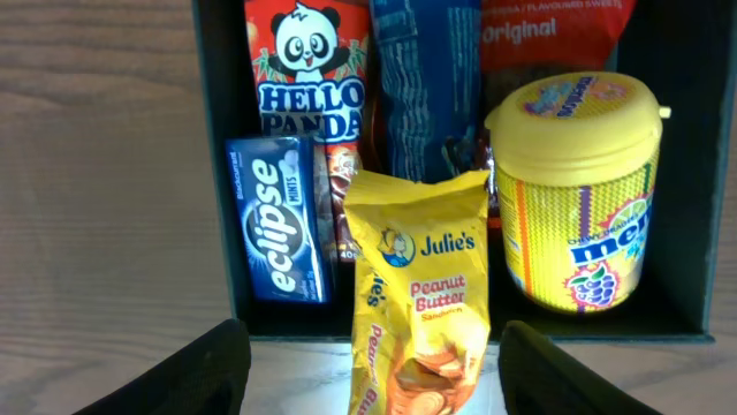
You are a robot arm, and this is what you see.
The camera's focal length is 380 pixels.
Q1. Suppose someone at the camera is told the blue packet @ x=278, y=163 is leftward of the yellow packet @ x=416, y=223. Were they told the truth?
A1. yes

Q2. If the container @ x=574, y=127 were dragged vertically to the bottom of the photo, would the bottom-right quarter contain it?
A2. yes

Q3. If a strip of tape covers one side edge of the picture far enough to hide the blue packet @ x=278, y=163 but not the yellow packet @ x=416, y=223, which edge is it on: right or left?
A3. left

